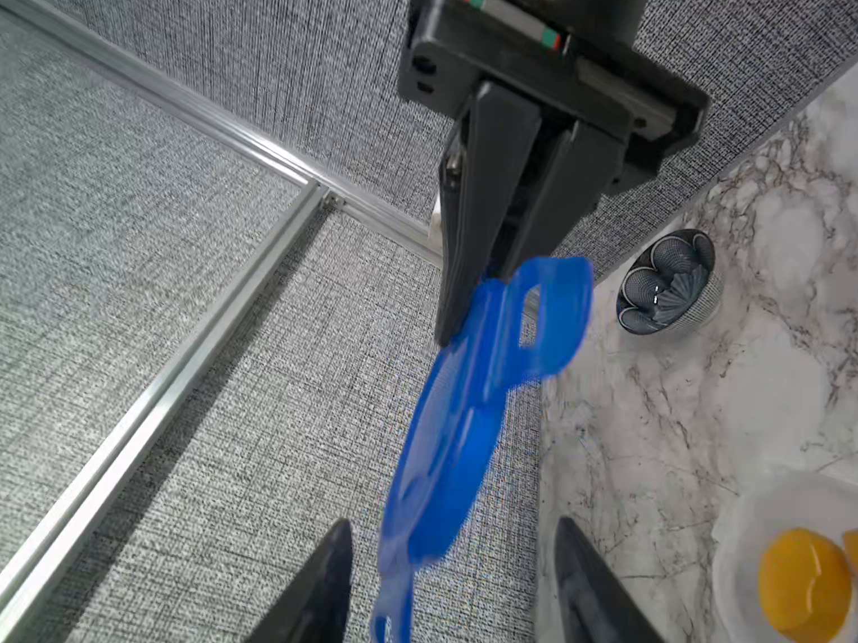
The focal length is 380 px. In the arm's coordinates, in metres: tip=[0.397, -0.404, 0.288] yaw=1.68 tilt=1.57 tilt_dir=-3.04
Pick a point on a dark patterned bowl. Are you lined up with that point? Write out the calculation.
Dark patterned bowl: at (667, 282)
Going straight down, the gripper lands: right of the picture
Offset right in the picture ≈ 0.070 m (measured in the arm's xy plane; from this camera angle, the point appears left of the landing spot)
Offset up in the picture ≈ 0.335 m
Picture right, in the arm's axes = (cos(yaw), sin(yaw)) = (cos(1.68), sin(1.68)) = (-0.109, 0.994)
Picture up, in the arm's axes = (-sin(yaw), cos(yaw)) = (-0.994, -0.109)
Move = offset right × picture right + offset up × picture up = 0.070 × (-0.109, 0.994) + 0.335 × (-0.994, -0.109) = (-0.341, 0.033) m
Target = tip + move = (0.397, -0.404) + (-0.341, 0.033) = (0.056, -0.371) m
Length of the move = √((-0.341)² + 0.033²) = 0.343 m
Lined up (within 0.02 m)? 0.343 ≥ 0.02, so no
